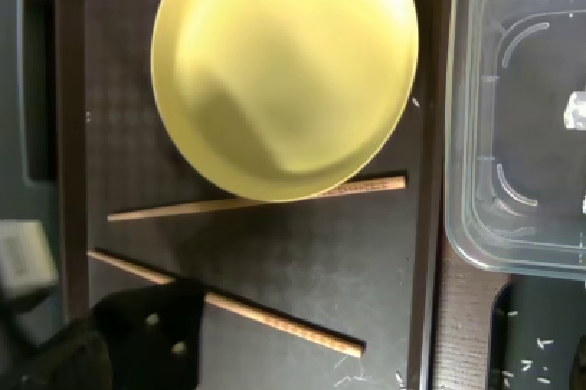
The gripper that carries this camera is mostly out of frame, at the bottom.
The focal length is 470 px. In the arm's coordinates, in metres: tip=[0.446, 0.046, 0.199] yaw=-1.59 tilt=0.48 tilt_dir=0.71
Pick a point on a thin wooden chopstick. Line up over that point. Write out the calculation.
Thin wooden chopstick: at (231, 305)
Where the gripper would land: (445, 236)
Error right in the image ≈ -0.154 m
Error up in the image ≈ -0.061 m
Image right, in the arm's axes = (cos(yaw), sin(yaw)) = (cos(-1.59), sin(-1.59)) = (-0.019, -1.000)
Image up, in the arm's axes = (-sin(yaw), cos(yaw)) = (1.000, -0.019)
Move = error right × image right + error up × image up = -0.154 × (-0.019, -1.000) + (-0.061) × (1.000, -0.019) = (-0.058, 0.155) m
New position = tip + move = (0.446, 0.046) + (-0.058, 0.155) = (0.388, 0.201) m
Length of the move = √((-0.058)² + 0.155²) = 0.165 m
Already lined up (within 0.02 m)? 0.165 ≥ 0.02, so no
